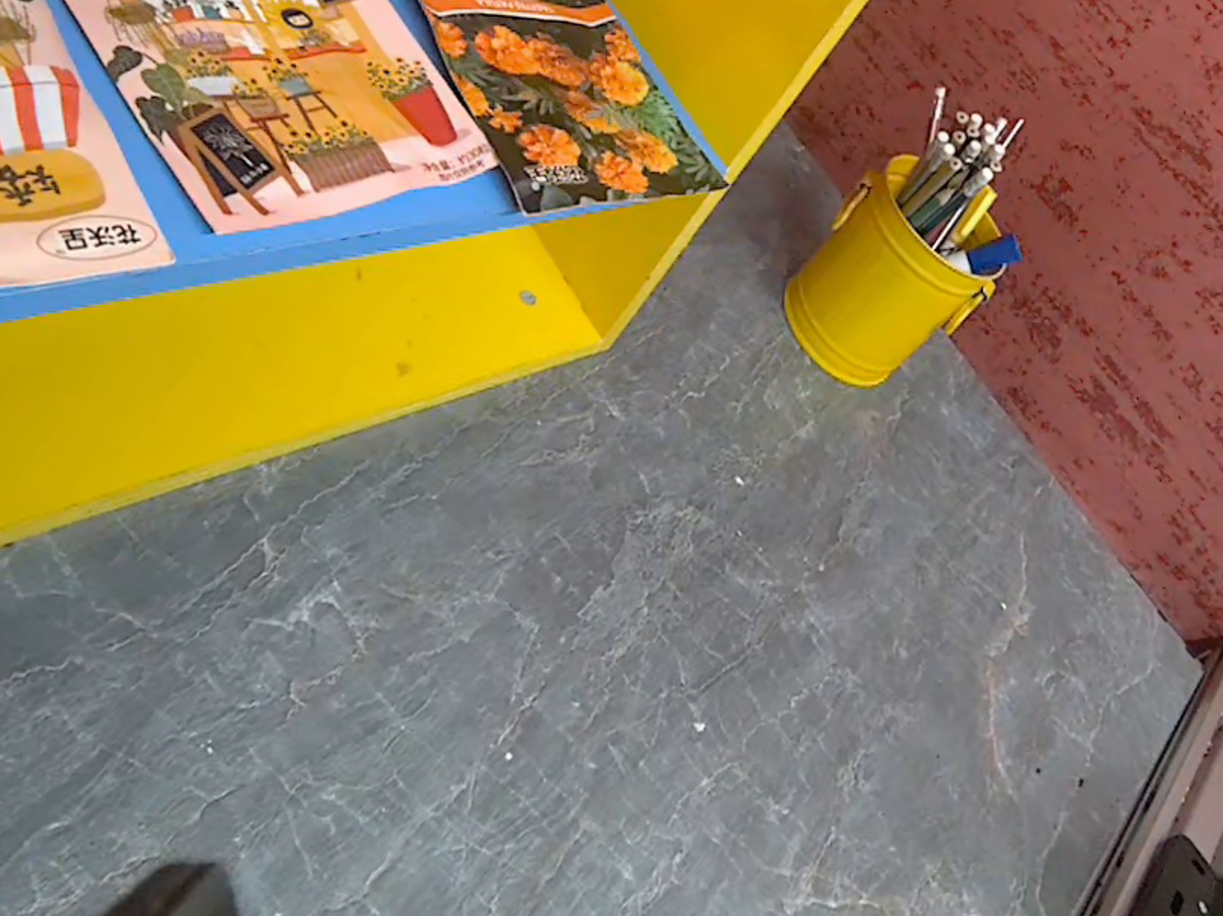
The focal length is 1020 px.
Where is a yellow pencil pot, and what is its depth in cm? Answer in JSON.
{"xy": [876, 293], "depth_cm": 62.9}
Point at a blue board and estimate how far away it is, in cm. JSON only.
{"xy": [474, 212], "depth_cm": 37.9}
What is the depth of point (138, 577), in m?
0.381
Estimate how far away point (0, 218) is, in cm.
27.3
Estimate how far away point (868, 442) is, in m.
0.657
